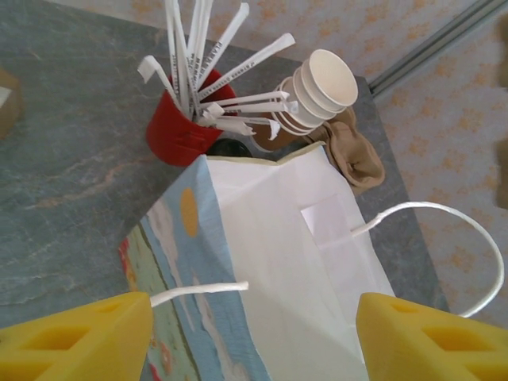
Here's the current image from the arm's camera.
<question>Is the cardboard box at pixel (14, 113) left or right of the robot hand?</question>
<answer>left</answer>
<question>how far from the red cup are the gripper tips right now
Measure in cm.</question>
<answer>32.9</answer>
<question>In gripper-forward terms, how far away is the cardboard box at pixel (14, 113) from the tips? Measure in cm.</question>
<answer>29.3</answer>
